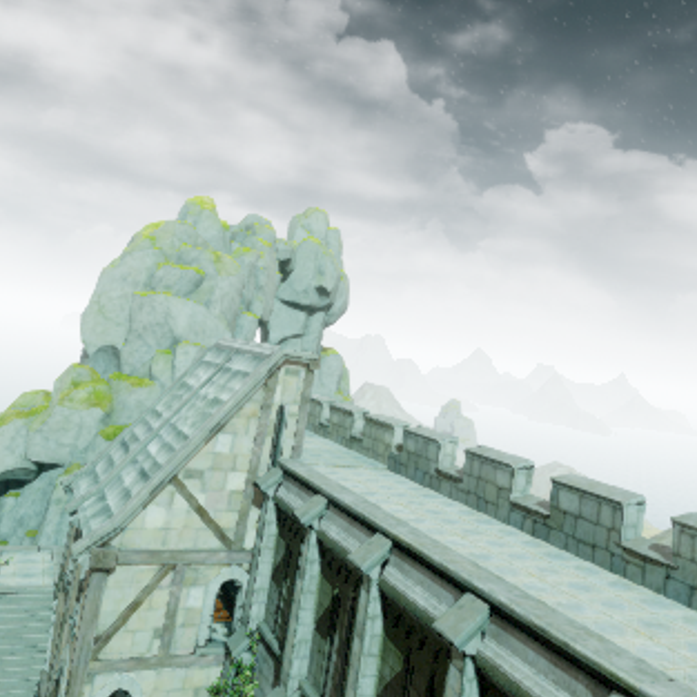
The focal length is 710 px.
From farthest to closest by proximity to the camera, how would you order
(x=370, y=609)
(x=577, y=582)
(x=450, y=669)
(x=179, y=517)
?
(x=179, y=517) → (x=370, y=609) → (x=577, y=582) → (x=450, y=669)

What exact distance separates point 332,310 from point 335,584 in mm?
41202

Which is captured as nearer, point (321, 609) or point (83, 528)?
point (321, 609)

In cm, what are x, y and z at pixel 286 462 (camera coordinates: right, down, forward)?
(-172, 330, 2262)

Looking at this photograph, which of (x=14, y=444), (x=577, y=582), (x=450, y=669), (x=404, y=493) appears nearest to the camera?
(x=450, y=669)

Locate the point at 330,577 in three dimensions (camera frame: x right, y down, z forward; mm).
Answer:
(-289, 5497, 18789)

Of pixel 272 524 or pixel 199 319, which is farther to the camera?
pixel 199 319

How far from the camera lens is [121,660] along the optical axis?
871 inches

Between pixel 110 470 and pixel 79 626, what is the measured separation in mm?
6218

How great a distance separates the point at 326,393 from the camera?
61.8 m

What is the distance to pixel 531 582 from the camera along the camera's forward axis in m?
13.6

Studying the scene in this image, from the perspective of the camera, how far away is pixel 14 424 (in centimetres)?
3602

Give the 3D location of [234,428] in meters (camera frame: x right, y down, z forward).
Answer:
(-3.30, 2.33, 22.95)

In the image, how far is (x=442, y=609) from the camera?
541 inches

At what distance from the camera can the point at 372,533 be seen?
55.3 ft

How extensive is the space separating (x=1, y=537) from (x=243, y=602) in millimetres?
18356

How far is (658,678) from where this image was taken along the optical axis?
954 centimetres

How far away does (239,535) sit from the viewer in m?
23.2

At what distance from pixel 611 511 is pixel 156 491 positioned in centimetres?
1288

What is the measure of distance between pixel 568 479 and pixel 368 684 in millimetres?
5940

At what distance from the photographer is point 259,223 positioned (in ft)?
171

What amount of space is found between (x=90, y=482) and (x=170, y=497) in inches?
255

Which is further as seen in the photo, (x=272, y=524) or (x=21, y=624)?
(x=21, y=624)
